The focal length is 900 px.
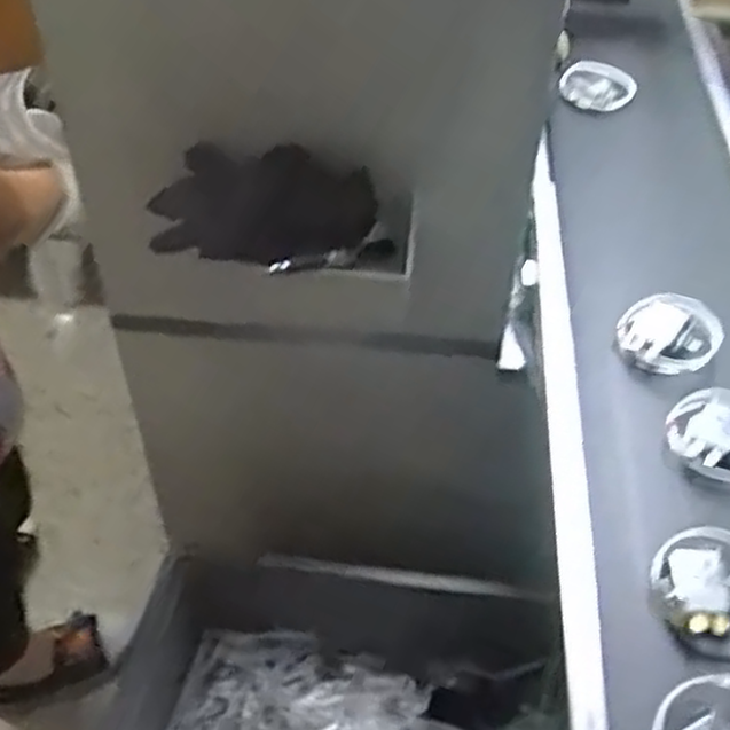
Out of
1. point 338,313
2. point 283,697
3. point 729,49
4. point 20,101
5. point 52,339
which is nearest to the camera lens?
point 338,313

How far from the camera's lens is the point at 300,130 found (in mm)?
666

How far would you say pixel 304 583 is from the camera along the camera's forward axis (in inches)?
38.22

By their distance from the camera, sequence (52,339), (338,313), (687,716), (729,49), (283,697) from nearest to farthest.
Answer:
(687,716)
(338,313)
(283,697)
(729,49)
(52,339)

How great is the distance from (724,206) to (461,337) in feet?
1.225

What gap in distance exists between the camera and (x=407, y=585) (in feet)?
3.022

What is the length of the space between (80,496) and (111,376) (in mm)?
374

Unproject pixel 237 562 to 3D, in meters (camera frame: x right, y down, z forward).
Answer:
(-0.137, 0.212, 0.997)

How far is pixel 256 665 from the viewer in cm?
96.8

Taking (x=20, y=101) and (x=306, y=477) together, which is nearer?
(x=306, y=477)

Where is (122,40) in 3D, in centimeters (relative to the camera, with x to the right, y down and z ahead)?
(-17.8, -23.7, 65.6)

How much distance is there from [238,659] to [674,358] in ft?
1.799

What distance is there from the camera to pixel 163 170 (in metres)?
0.742

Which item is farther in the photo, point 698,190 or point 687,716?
point 698,190

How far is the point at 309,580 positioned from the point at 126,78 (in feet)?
1.780

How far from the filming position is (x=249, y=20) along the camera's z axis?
1.923 feet

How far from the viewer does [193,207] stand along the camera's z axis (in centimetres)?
67.2

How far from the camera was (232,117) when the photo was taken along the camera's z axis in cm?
67.9

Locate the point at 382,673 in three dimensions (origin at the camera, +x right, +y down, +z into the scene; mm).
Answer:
(19, 325, 974)

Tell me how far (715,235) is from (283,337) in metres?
0.520

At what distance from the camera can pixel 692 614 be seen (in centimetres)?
58.5

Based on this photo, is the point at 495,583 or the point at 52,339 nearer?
the point at 495,583

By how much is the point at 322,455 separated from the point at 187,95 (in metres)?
0.396
